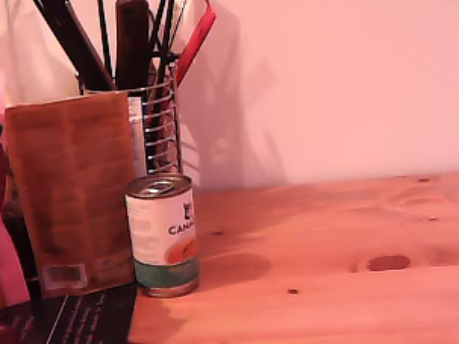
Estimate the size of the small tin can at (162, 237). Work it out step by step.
Actual size ≈ 9.9 cm
Edges: (157, 173), (168, 295)
Apparent size = √((168 - 157)² + (295 - 173)²) = 122 px
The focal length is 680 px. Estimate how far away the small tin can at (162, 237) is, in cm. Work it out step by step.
Distance from the camera = focal length · actual size / apparent size = 680 · 9.9 / 122 = 55.2 cm
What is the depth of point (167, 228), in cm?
52.8
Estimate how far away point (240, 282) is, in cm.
57.1
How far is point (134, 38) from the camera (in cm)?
59.0
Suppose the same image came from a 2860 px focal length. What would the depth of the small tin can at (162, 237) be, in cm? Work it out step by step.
Distance from the camera = focal length · actual size / apparent size = 2860 · 9.9 / 122 = 232.1 cm
